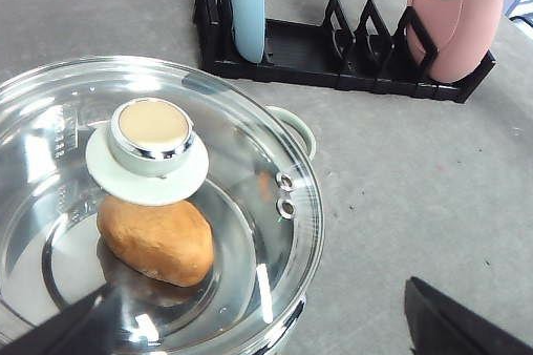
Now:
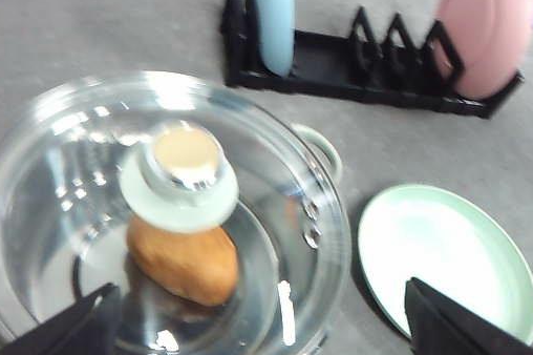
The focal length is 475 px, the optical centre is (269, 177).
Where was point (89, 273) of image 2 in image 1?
[61, 259]
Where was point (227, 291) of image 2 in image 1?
[203, 271]
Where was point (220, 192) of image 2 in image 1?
[190, 162]
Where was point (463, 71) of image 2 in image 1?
[435, 56]
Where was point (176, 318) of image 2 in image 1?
[152, 303]
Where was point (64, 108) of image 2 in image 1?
[31, 88]
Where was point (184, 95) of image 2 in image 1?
[153, 76]
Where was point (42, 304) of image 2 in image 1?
[13, 290]
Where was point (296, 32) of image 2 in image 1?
[269, 20]
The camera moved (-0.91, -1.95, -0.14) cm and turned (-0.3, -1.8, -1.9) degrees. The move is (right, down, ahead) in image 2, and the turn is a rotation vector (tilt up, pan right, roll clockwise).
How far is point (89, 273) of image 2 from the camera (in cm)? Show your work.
Match in image 1: (61, 259)
Lens distortion: small
Without the rotation = (61, 259) rotated by (0.3, 1.8, 1.9) degrees = (76, 249)
Shift in y = 249 - 273 = -24 px
Pixels from centre = 249 - 177 = 72 px
Depth = (focal length × move down - pixels from centre × move ahead) / shift = (475 × (-1.95) - 72 × (-0.14)) / (-24) = (-926.25 - (-10.08)) / (-24) = -916.17 / (-24) = 38.2 cm
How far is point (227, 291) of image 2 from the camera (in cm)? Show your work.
Match in image 1: (203, 271)
Lens distortion: small
Without the rotation = (203, 271) rotated by (0.3, 1.8, 1.9) degrees = (215, 266)
Shift in y = 266 - 291 = -25 px
Pixels from centre = 266 - 177 = 89 px
Depth = (focal length × move down - pixels from centre × move ahead) / shift = (475 × (-1.95) - 89 × (-0.14)) / (-25) = (-926.25 - (-12.46)) / (-25) = -913.79 / (-25) = 36.6 cm
